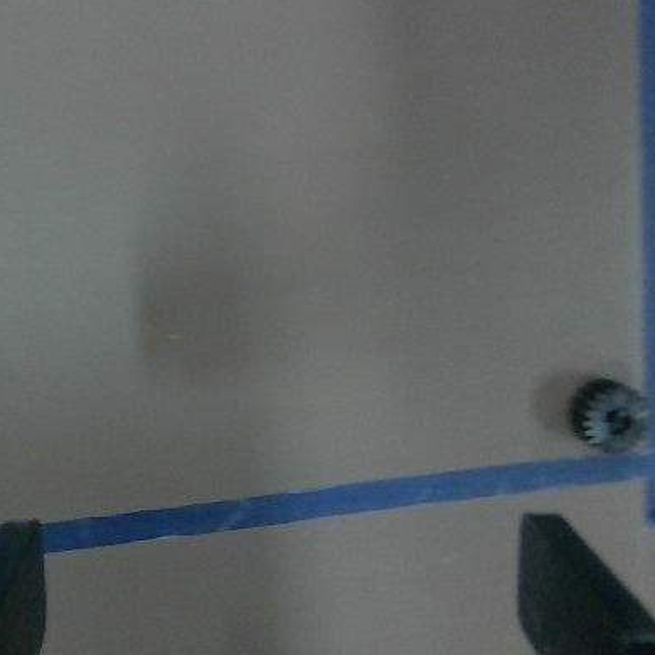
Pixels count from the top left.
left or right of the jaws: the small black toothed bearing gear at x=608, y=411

right

